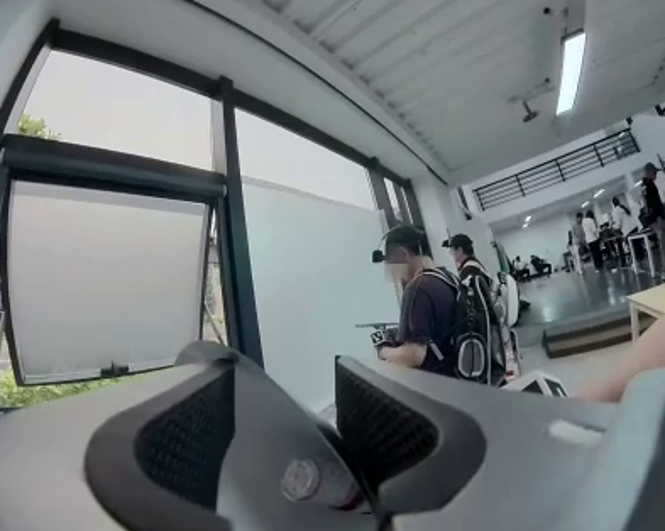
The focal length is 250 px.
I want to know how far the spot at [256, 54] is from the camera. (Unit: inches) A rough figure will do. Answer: 41 inches
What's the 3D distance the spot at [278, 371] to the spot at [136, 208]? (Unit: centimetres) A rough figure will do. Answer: 95 centimetres
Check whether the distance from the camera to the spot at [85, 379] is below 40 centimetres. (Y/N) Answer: N
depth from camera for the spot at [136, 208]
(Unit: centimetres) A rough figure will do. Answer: 80 centimetres
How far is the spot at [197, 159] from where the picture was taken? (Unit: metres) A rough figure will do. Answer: 1.02 metres
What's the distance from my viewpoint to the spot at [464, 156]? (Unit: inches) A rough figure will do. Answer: 139 inches
